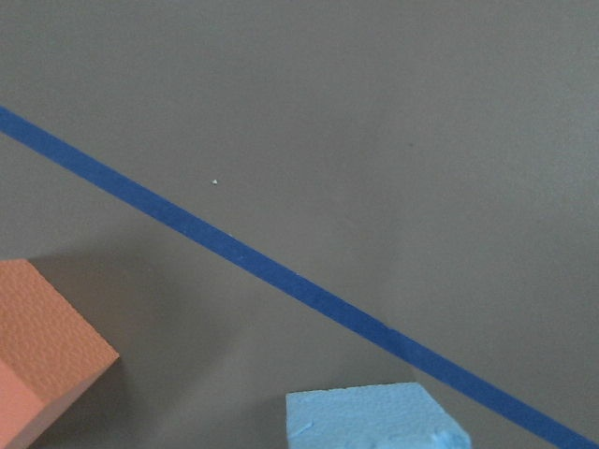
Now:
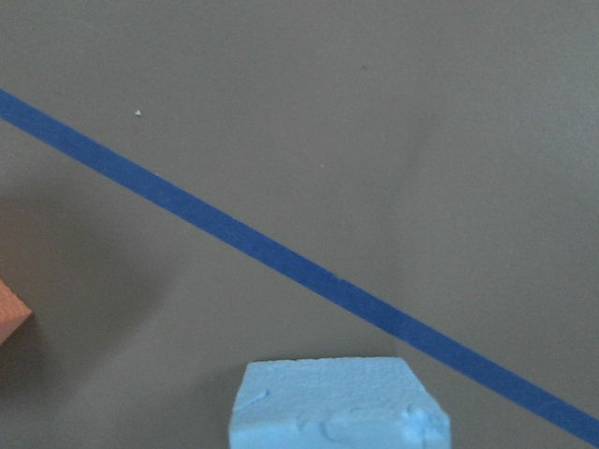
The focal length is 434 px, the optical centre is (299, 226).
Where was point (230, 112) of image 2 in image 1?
[294, 182]
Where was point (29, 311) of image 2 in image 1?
[117, 354]
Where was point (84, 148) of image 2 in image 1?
[167, 211]
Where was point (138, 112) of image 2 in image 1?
[214, 181]
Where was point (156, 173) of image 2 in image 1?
[230, 234]
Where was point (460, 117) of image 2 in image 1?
[492, 188]
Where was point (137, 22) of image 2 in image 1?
[214, 103]
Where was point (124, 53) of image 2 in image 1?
[204, 130]
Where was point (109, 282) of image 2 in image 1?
[187, 328]
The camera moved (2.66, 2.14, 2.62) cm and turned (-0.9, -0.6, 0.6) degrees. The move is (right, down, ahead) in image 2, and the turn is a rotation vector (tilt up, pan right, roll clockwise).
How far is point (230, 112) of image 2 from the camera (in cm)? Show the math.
Same point in image 1: (294, 182)
Lens distortion: small
Without the rotation = (294, 182) rotated by (0.9, 0.6, -0.6) degrees = (298, 175)
Disparity in x = 298 - 230 = 68 px
Pixels from centre = 298 - 299 = -1 px
Depth = (focal length * move right - pixels from centre * move ahead) / disparity = (434 * 2.66 - (-1) * 2.62) / 68 = (1154.44 - (-2.62)) / 68 = 1157.06 / 68 = 17.0 cm
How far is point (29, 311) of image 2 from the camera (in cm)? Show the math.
Same point in image 1: (117, 354)
Lens distortion: small
Without the rotation = (117, 354) rotated by (0.9, 0.6, -0.6) degrees = (124, 348)
Disparity in x = 124 - 29 = 95 px
Pixels from centre = 124 - 299 = -175 px
Depth = (focal length * move right - pixels from centre * move ahead) / disparity = (434 * 2.66 - (-175) * 2.62) / 95 = (1154.44 - (-458.5)) / 95 = 1612.94 / 95 = 17.0 cm
